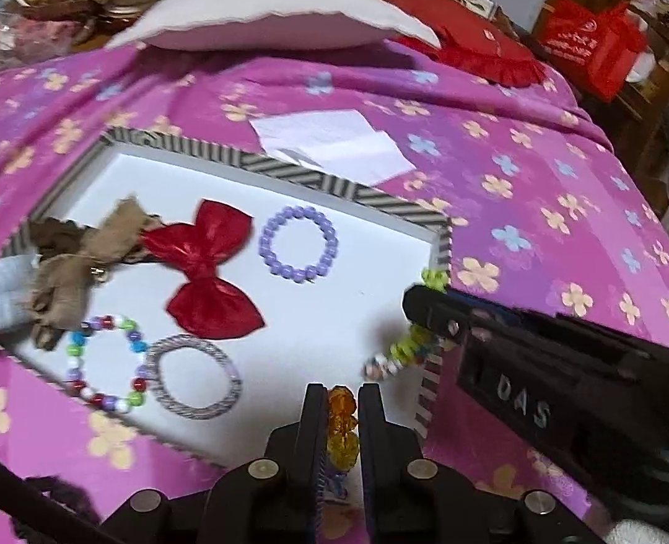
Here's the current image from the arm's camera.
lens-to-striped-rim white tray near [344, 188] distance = 30.8 centimeters.
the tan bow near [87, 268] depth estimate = 23.4 centimeters.
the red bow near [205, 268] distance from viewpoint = 25.5 centimeters.
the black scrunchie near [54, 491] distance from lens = 15.2 centimeters.
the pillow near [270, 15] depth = 37.9 centimeters.
